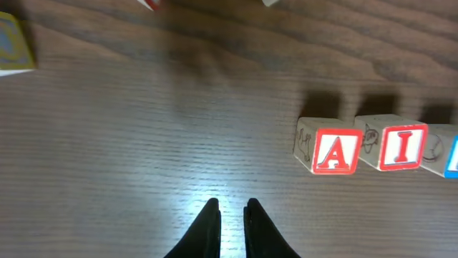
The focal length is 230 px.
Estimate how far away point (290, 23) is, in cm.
14.5
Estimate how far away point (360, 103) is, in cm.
16.5
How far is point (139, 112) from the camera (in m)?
0.149
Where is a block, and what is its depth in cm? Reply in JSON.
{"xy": [328, 140], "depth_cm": 13.7}
